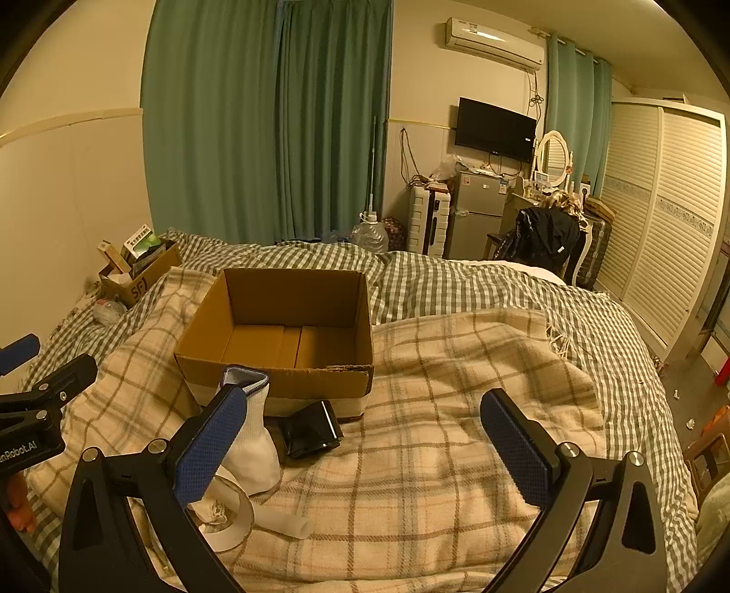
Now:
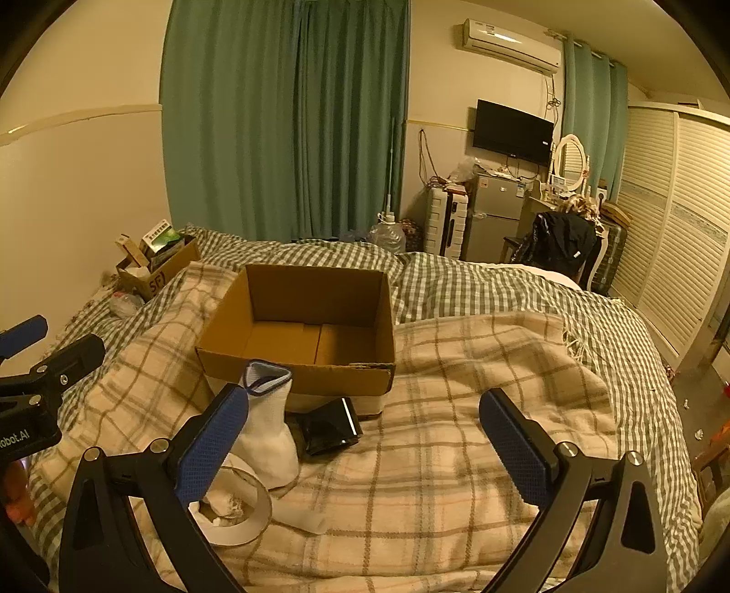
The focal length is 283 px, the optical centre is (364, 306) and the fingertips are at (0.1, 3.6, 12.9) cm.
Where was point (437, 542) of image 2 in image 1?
[422, 544]
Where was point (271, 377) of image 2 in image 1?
[249, 381]
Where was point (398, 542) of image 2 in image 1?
[382, 545]
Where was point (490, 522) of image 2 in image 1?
[476, 523]
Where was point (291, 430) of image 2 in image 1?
[271, 434]
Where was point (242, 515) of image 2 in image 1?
[227, 521]
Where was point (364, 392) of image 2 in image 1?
[343, 394]
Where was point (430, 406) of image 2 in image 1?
[412, 406]
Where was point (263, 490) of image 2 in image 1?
[244, 496]
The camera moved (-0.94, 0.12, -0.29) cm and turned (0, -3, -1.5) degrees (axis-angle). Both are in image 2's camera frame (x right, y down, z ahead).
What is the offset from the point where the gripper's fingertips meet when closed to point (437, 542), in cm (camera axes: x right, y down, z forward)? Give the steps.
Same point in image 1: (422, 544)
Lens distortion: too large to triangulate
Depth ≈ 16.2 cm
Right of the camera ≈ 5.9 cm
Down from the camera ≈ 19.1 cm
From the fingertips = (right, down, depth) − fingertips = (5.9, 19.1, 16.2) − (0.1, 3.6, 12.9) = (5.8, 15.5, 3.3) cm
Between the fingers? no
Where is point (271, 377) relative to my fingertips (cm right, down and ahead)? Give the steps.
Same point in image 1: (249, 381)
Lens distortion: small
With the camera's turn undone = (249, 381) rotated by (0, 3, 1.5) degrees = (264, 377)
Parallax in x = 264 − 271 = -7 px, too small to triangulate
Depth ≈ 24.1 cm
Right of the camera ≈ -8.5 cm
Down from the camera ≈ 6.5 cm
From the fingertips = (right, down, depth) − fingertips = (-8.5, 6.5, 24.1) − (0.1, 3.6, 12.9) = (-8.6, 2.9, 11.2) cm
Between the fingers? no
